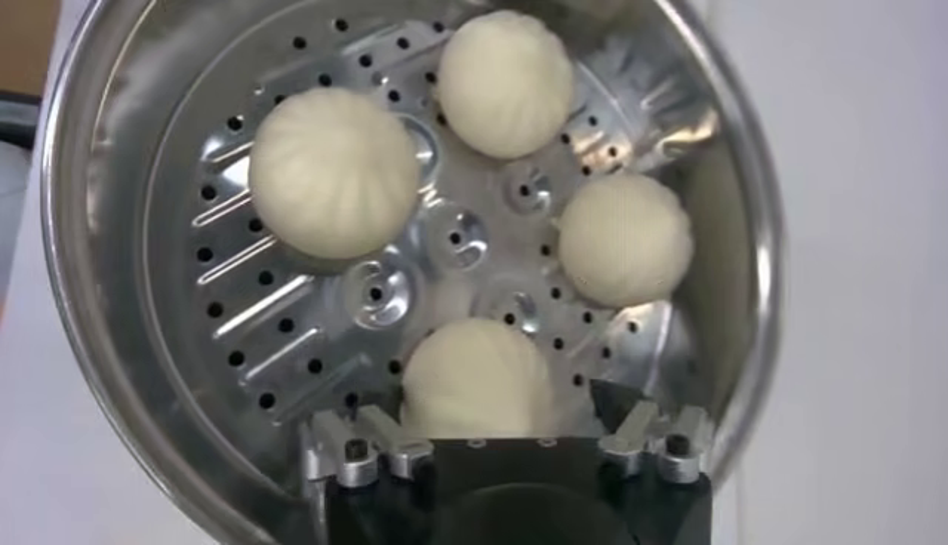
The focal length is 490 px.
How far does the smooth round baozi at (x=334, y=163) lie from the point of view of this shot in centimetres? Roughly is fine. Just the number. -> 20
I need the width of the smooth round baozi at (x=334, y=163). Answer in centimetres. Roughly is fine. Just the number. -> 7
